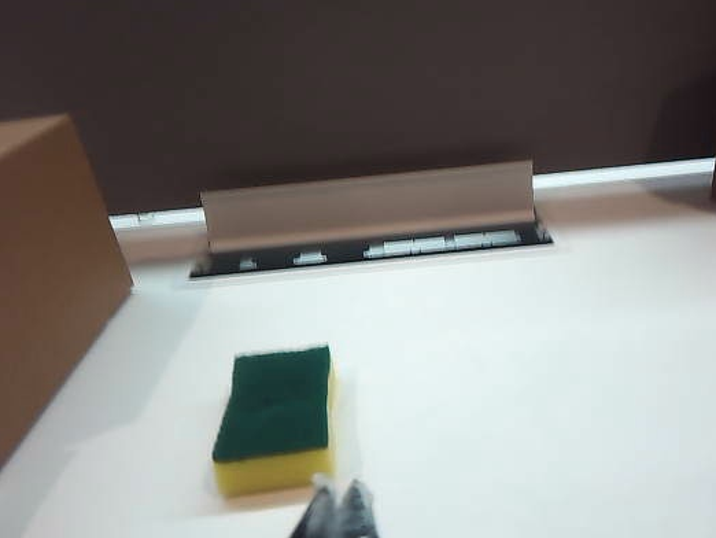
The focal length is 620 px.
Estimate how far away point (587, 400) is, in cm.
42.8
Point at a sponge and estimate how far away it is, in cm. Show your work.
Pixel: (273, 443)
Opposite edges: (220, 427), (328, 415)
Span in the image = √((328 - 220)² + (427 - 415)²) = 109 px
Real span ≈ 6.8 cm
Distance = focal length · real span / span in the image = 620 · 6.8 / 109 = 38.7 cm
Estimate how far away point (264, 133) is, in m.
0.70
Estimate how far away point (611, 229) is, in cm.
64.9
